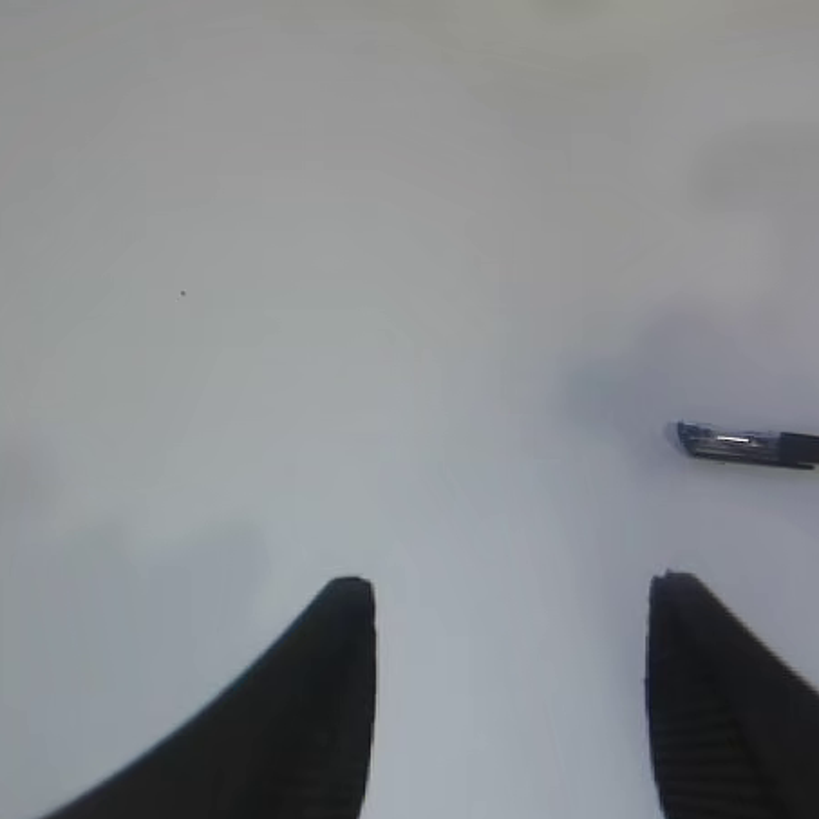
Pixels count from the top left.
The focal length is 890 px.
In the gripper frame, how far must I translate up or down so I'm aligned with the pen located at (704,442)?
down by 6.2 centimeters

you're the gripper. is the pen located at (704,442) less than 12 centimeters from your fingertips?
no

